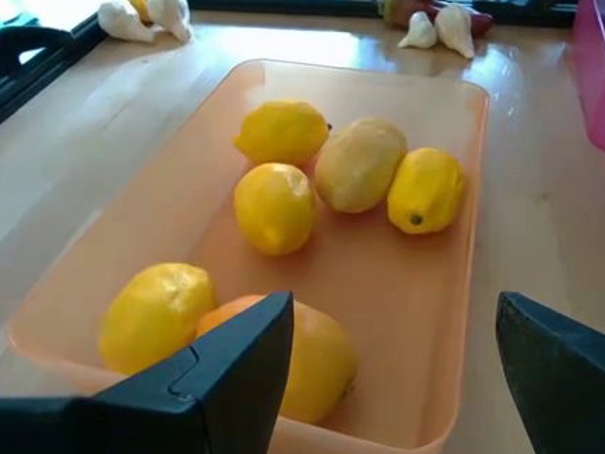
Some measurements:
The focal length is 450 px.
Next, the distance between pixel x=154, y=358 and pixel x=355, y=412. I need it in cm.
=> 9.7 centimeters
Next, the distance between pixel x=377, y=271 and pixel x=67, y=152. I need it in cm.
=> 28.7 centimeters
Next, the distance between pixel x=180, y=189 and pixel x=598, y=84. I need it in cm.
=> 32.5 centimeters
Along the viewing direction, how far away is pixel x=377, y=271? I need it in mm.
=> 277 millimeters
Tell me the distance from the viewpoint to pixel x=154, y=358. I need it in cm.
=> 20.9 centimeters
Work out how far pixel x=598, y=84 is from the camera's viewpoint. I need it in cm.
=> 33.2 centimeters
